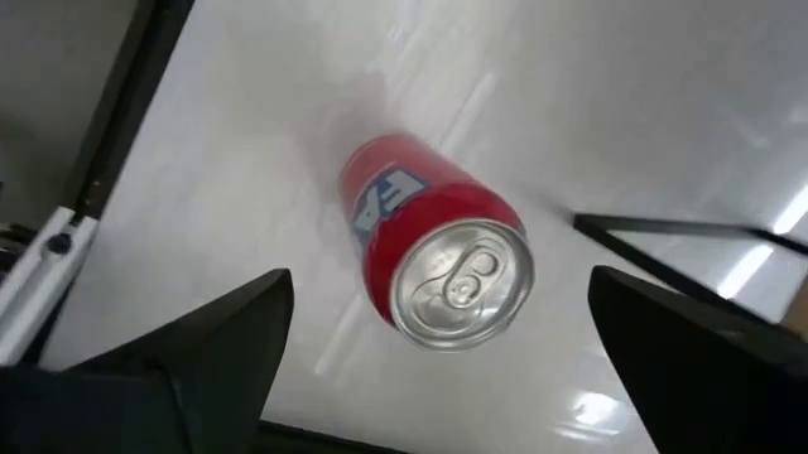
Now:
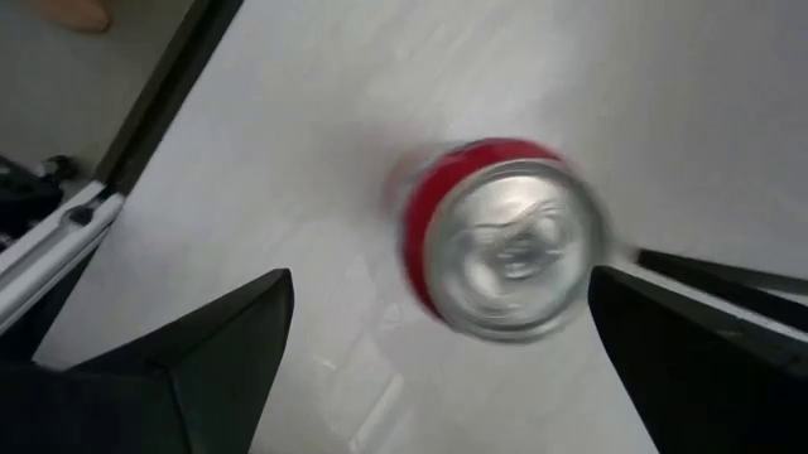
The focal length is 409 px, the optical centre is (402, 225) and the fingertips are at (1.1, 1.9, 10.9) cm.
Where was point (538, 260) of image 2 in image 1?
[478, 288]
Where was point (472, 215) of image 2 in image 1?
[419, 274]
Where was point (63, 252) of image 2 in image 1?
[54, 284]
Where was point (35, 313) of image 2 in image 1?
[35, 335]
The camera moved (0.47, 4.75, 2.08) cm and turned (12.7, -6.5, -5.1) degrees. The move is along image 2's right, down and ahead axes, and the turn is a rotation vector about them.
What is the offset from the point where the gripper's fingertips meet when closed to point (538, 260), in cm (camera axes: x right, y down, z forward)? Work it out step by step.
Same point in image 1: (478, 288)
Lens distortion: small
Corrected for the turn = (478, 288) rotated by (-12.7, 6.5, 5.1) degrees = (523, 399)
Parallax in y = 399 − 260 = 139 px
Pixels from centre = 399 − 225 = 174 px
Depth = (focal length × move down − pixels from centre × move ahead) ÷ parallax = (409 × 4.75 − 174 × 2.08) ÷ 139 = (1942.75 − 361.92) ÷ 139 = 1580.83 ÷ 139 = 11.4 cm
Right of the camera = (x − centre x) × depth ÷ focal length = (538 − 402) × 11.4 ÷ 409 = 3.8 cm
Down from the camera = (y − centre y) × depth ÷ focal length = (260 − 225) × 11.4 ÷ 409 = 1.0 cm
Offset = (right, down, depth) − fingertips = (3.8, 1.0, 11.4) − (1.1, 1.9, 10.9) = (2.7, -0.9, 0.5) cm
Between the fingers? maybe
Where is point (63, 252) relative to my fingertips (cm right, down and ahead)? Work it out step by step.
Same point in image 1: (54, 284)
Lens distortion: small
Corrected for the turn = (54, 284) rotated by (-12.7, 6.5, 5.1) degrees = (106, 343)
Parallax in y = 343 − 252 = 91 px
Pixels from centre = 343 − 225 = 118 px
Depth = (focal length × move down − pixels from centre × move ahead) ÷ parallax = (409 × 4.75 − 118 × 2.08) ÷ 91 = (1942.75 − 245.44) ÷ 91 = 1697.31 ÷ 91 = 18.7 cm
Right of the camera ≈ -15.7 cm
Down from the camera ≈ 1.3 cm
Offset = (right, down, depth) − fingertips = (-15.7, 1.3, 18.7) − (1.1, 1.9, 10.9) = (-16.8, -0.6, 7.8) cm
Between the fingers? no
